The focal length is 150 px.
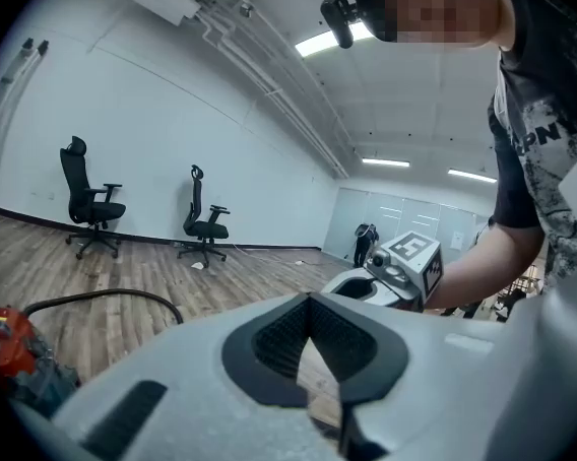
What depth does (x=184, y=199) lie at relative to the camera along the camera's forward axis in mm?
1975

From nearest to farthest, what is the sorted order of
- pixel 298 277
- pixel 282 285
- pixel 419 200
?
pixel 282 285 → pixel 298 277 → pixel 419 200

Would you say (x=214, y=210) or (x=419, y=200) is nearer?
(x=214, y=210)

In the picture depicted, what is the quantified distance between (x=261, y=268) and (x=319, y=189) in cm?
307.4

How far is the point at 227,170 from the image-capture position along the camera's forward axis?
231.6 cm

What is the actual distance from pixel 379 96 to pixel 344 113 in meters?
0.993

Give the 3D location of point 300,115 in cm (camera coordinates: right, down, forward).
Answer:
(17.4, -209.7, 235.5)

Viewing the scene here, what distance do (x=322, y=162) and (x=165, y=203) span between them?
12.947 ft

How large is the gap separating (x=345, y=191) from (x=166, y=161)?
480.4cm

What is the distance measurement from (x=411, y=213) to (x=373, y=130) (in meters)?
2.553

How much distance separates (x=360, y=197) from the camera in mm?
4499

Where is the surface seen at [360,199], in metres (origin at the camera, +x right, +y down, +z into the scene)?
(2.273, -0.979, 4.492)

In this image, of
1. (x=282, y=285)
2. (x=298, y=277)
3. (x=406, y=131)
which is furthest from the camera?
(x=406, y=131)

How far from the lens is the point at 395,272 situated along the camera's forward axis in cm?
19.7

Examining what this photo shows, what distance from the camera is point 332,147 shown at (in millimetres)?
3762

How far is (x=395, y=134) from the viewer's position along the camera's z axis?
2920mm

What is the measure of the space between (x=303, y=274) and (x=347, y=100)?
12.092ft

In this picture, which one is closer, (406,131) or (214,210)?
(214,210)

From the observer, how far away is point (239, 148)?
7.698 ft

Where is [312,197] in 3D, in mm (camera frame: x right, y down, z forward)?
(667, -933, 4208)

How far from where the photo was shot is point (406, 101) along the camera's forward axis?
1.860 metres

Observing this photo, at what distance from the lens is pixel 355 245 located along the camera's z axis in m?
4.440
